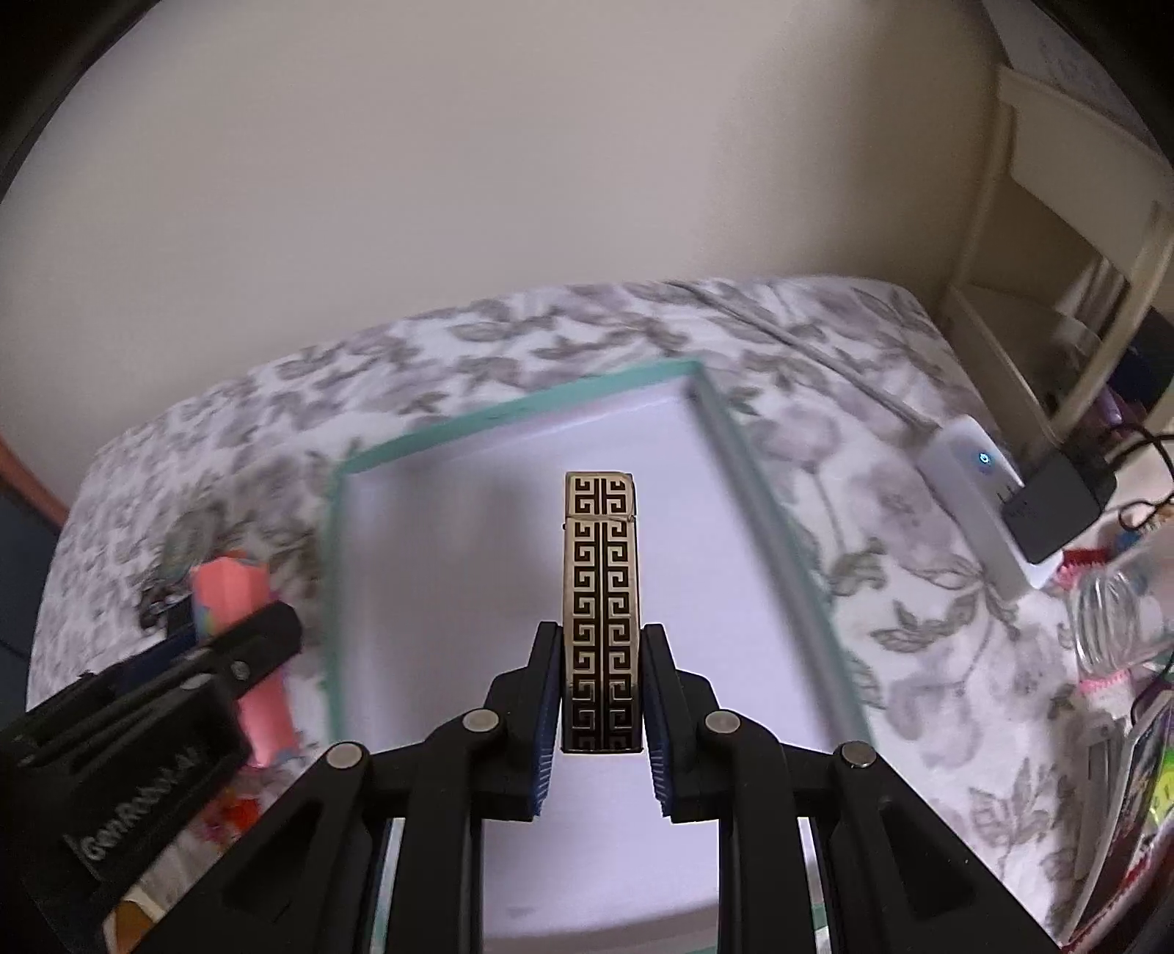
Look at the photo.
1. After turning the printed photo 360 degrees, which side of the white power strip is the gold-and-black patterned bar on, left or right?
left
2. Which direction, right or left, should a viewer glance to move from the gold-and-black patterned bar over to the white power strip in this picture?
right
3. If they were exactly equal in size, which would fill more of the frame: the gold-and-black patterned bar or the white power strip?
the gold-and-black patterned bar
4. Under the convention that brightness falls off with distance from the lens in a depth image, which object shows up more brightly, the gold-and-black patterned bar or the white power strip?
the gold-and-black patterned bar
